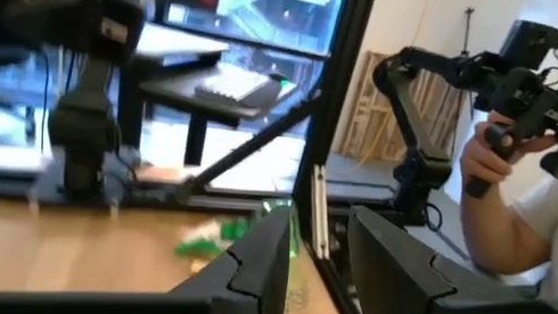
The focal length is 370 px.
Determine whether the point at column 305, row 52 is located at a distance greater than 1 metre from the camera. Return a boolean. True
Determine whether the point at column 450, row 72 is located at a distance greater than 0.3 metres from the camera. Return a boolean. True
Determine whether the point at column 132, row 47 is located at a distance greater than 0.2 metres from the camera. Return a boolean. True
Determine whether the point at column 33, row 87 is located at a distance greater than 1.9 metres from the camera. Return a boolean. True
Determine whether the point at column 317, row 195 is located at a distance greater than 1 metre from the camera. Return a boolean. False
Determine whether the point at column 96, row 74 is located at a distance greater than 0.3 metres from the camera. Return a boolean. True
